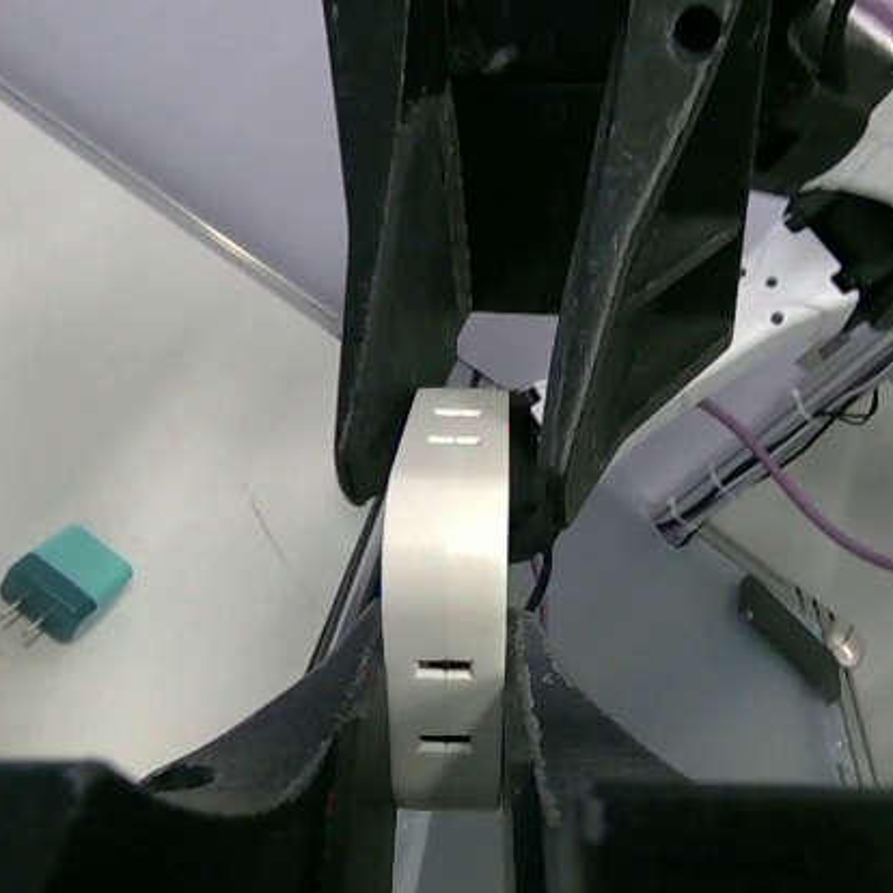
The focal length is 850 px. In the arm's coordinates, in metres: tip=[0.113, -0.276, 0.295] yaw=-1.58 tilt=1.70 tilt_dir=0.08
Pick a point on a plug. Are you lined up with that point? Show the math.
Plug: pixel (65, 583)
Going straight down, the gripper lands at: (457, 623)
Gap right in the image: about -0.061 m
Gap up in the image: about 0.176 m
Image right, in the arm's axes = (cos(yaw), sin(yaw)) = (cos(-1.58), sin(-1.58)) = (-0.009, -1.000)
Image up, in the arm's axes = (-sin(yaw), cos(yaw)) = (1.000, -0.009)
Move = gap right * image right + gap up * image up = -0.061 * (-0.009, -1.000) + 0.176 * (1.000, -0.009) = (0.177, 0.059) m
Goal = tip + move = (0.113, -0.276) + (0.177, 0.059) = (0.290, -0.217) m
Length of the move = sqrt(0.177^2 + 0.059^2) = 0.187 m
Lined up (within 0.02 m)? 0.187 >= 0.02, so no
